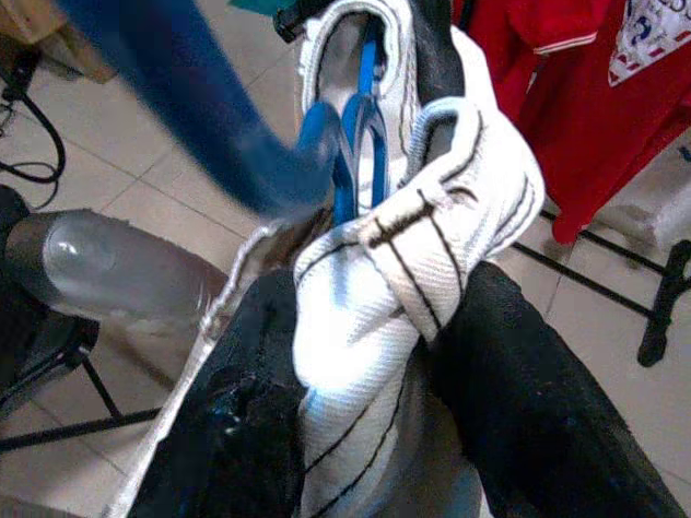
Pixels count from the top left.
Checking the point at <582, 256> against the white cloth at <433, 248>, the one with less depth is the white cloth at <433, 248>.
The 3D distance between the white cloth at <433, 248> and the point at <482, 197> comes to 1.3 centimetres.
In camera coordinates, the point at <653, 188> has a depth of 80.1 centimetres.
